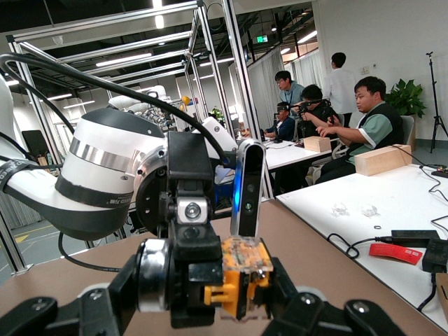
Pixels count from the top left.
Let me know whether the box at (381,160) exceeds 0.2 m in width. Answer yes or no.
No

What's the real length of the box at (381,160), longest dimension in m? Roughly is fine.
Around 0.3 m

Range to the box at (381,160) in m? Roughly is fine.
Around 1.3 m

